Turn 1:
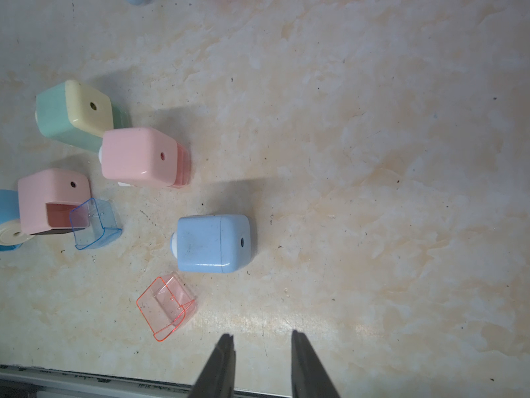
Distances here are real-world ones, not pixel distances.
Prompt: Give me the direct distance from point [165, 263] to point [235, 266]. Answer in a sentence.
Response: It comes to 5.8 in.

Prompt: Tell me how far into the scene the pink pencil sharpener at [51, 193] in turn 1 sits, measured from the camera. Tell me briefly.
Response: 11.4 in or so.

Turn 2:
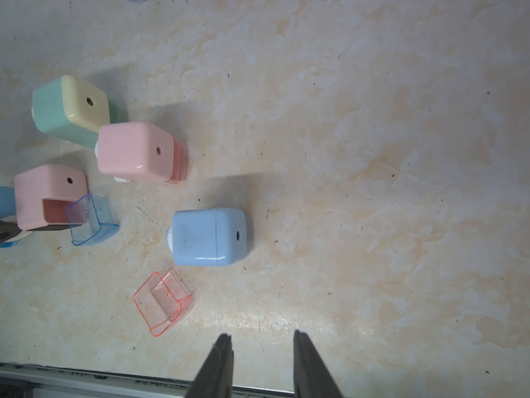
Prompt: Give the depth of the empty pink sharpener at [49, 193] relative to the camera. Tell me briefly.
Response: About 11.4 in.

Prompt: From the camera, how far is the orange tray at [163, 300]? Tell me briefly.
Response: Depth: 11.8 in.

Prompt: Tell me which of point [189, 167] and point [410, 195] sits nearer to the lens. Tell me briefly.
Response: Should be point [410, 195].

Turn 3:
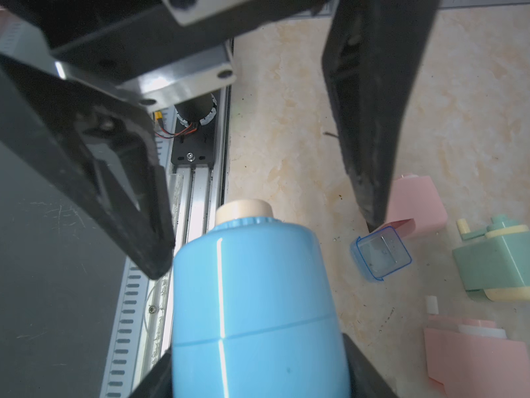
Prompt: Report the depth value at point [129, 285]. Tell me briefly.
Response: Somewhere near 11.8 in.

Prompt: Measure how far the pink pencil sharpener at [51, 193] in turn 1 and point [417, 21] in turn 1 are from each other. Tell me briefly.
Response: approx 19.0 in

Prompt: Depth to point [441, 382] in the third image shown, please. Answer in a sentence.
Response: The depth is 8.8 in.

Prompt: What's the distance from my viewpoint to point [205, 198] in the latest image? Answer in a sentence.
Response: Its depth is about 13.5 in.

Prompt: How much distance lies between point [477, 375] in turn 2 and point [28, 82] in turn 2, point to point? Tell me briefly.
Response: Just about 28.6 in.

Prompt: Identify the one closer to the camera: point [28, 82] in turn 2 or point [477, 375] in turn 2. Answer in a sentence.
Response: Point [477, 375] in turn 2 is in front.

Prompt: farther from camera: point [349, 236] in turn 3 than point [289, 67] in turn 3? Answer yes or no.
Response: no

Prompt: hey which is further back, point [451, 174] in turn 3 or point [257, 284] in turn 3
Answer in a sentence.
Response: It would be point [451, 174] in turn 3.

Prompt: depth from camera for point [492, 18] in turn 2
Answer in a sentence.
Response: I'd estimate 9.6 in.

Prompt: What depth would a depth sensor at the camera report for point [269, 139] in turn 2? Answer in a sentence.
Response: The camera is 11.3 in from point [269, 139] in turn 2.

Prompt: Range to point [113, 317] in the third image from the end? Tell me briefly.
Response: Roughly 12.5 in from the viewpoint.

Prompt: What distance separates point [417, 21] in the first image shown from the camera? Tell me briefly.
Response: Close to 10.2 in.

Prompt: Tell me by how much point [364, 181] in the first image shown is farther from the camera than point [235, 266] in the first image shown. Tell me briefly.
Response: Approximately 1.9 in.

